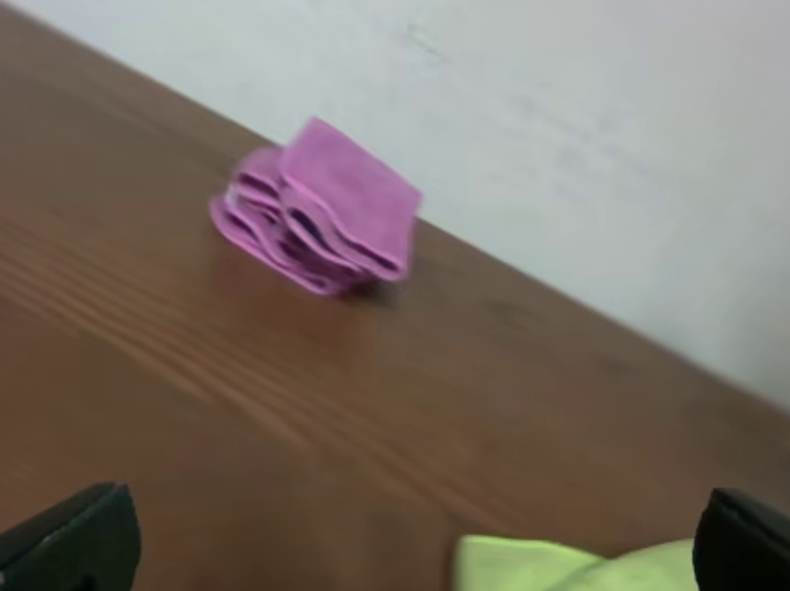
After a 50 cm push forward along its pointing axis, is the end effector still shy of the cloth located at x=318, y=207? (Y/N) N
I'm aiming for the cloth located at x=318, y=207: left or right from here? left
